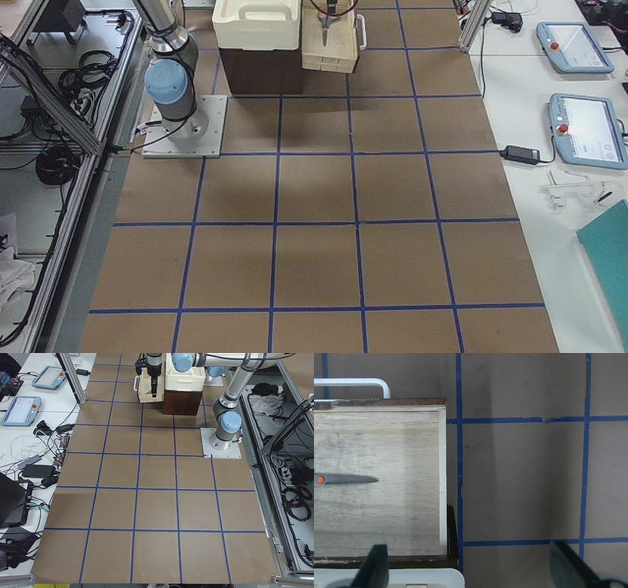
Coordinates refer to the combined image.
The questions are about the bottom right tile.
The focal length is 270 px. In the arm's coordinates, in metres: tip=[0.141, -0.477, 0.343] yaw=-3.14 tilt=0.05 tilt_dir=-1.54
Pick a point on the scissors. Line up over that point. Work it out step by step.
Scissors: at (314, 479)
Going straight down, the gripper lands at: (454, 472)
Error right in the picture ~ -0.204 m
Error up in the picture ~ 0.010 m (measured in the arm's xy plane; from this camera angle, the point appears below the landing spot)
Picture right, in the arm's axes = (cos(yaw), sin(yaw)) = (cos(-3.14), sin(-3.14)) = (-1.000, -0.002)
Picture up, in the arm's axes = (-sin(yaw), cos(yaw)) = (0.002, -1.000)
Move = error right * picture right + error up * picture up = -0.204 * (-1.000, -0.002) + 0.010 * (0.002, -1.000) = (0.204, -0.010) m
New position = tip + move = (0.141, -0.477) + (0.204, -0.010) = (0.345, -0.487) m
Distance to move = sqrt(0.204**2 + (-0.010)**2) = 0.204 m
Lined up to begin with (within 0.02 m)? 0.204 >= 0.02, so no
